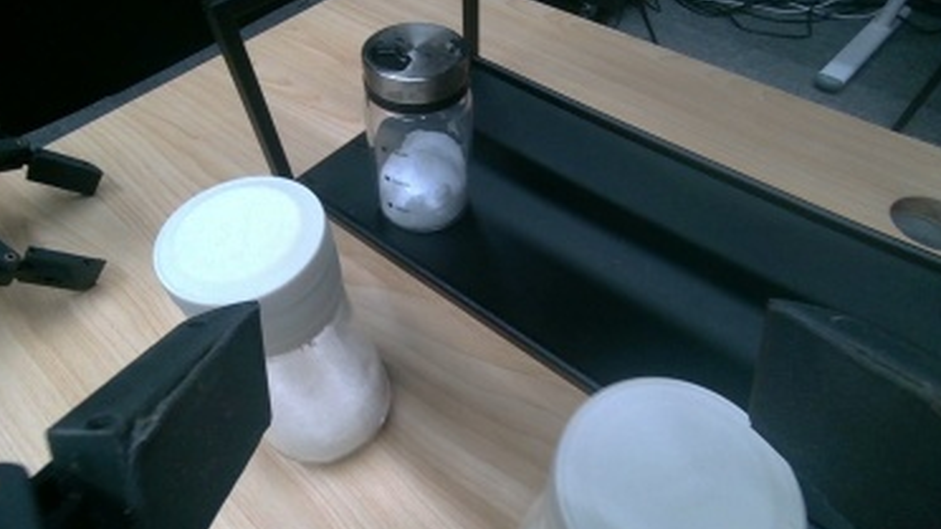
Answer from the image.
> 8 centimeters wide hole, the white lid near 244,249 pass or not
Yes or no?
Yes
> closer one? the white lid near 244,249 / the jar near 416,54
The white lid
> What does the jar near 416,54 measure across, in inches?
2.2 inches
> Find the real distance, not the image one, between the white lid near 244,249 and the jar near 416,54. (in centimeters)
14.7 centimeters
